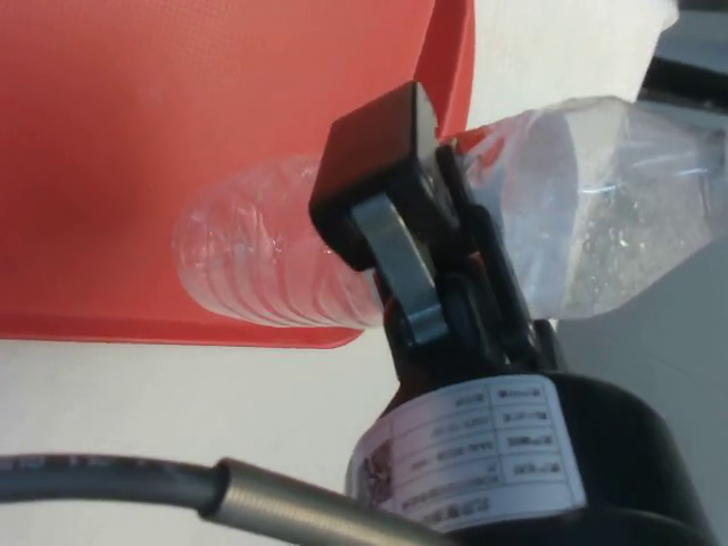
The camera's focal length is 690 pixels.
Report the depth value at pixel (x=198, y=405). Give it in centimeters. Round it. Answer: Its depth is about 44 centimeters.
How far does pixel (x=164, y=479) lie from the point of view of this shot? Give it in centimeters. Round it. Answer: The camera is 11 centimeters from pixel (x=164, y=479).
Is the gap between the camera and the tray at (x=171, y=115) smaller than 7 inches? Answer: No.
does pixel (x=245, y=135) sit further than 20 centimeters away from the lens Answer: Yes.
